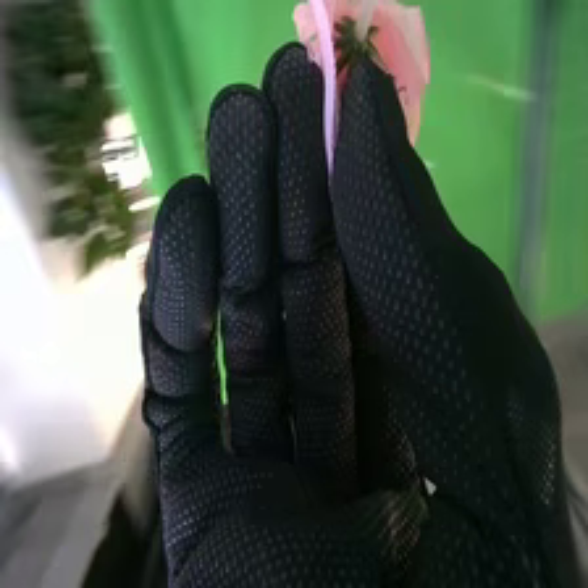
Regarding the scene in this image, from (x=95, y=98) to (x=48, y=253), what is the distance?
78.9 cm

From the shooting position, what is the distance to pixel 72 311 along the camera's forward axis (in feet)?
8.101

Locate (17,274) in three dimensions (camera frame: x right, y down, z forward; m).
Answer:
(-2.150, -0.076, 2.260)

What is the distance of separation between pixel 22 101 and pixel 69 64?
37.3 centimetres

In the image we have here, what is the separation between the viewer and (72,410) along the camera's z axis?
2585 millimetres

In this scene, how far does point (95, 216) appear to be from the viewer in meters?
2.443

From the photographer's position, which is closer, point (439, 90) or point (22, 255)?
point (439, 90)

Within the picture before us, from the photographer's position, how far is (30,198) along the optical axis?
7.315ft

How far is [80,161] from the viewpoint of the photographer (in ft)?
7.654

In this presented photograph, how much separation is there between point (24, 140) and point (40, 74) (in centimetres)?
32.0

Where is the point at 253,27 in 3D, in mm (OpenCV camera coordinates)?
(-165, -562, 1116)

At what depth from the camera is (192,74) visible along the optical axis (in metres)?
1.145

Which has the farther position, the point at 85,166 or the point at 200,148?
the point at 85,166

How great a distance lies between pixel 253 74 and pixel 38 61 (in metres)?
2.036

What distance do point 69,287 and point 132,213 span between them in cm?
62.2

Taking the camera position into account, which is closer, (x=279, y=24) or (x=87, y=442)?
(x=279, y=24)

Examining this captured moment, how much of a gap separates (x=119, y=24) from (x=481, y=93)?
4.450 feet

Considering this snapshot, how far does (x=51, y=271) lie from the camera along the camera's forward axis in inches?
91.99

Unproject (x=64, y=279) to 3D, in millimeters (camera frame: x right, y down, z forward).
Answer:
(-1923, -58, 2429)

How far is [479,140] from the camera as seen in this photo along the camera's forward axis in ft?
3.822

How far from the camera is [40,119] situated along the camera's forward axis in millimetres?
2225
